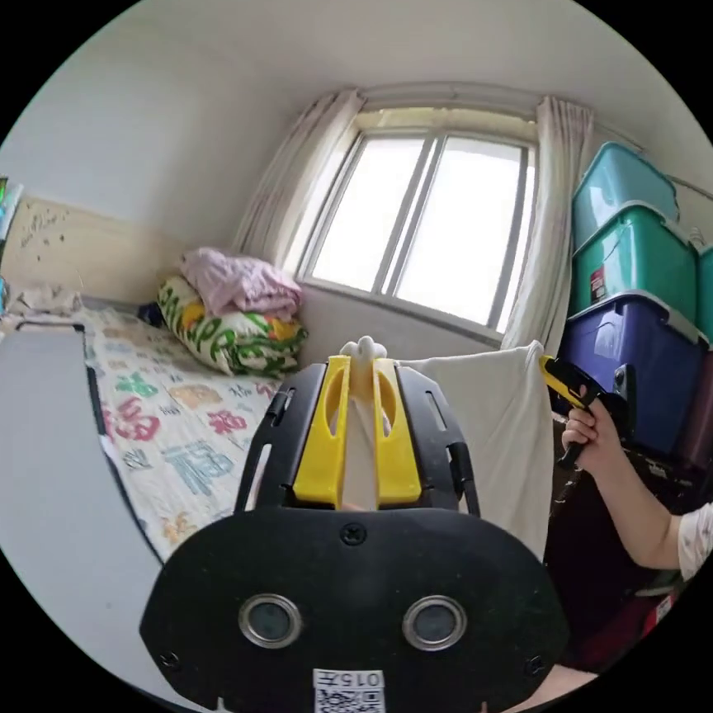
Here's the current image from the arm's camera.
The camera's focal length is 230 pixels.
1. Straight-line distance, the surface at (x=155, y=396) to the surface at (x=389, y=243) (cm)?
166 cm
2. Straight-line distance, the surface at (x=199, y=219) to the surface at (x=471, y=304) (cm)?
243 cm
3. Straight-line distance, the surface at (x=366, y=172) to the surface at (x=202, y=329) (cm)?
185 cm
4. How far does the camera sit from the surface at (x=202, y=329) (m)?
1.07 m
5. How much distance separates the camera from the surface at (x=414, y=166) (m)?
1.49 m
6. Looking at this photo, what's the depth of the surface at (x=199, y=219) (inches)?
65 in
